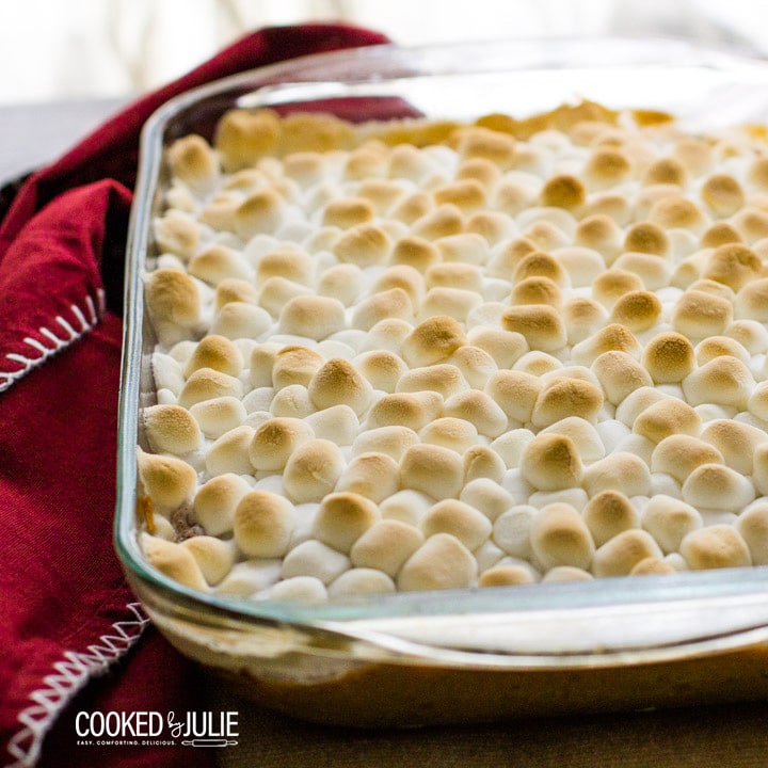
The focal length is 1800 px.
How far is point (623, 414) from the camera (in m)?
0.527
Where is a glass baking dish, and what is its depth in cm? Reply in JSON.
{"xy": [600, 612], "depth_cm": 43.1}
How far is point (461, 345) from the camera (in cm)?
54.9
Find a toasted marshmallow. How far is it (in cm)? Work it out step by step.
Position in the image: (437, 565)
Endpoints: (397, 576), (474, 557)
Size in the image = sqrt((474 - 397)^2 + (576 - 557)^2) = 79 px
Actual size ≈ 2.1 cm
Depth = focal length * actual size / size in the image = 1800 * 2.1 / 79 = 47.8 cm
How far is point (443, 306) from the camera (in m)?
0.569
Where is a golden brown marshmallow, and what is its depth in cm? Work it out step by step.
Position in the image: (720, 384)
Endpoints: (683, 386), (754, 380)
Size in the image = sqrt((754 - 683)^2 + (386 - 380)^2) = 71 px
Actual size ≈ 2.1 cm
Depth = focal length * actual size / size in the image = 1800 * 2.1 / 71 = 53.2 cm
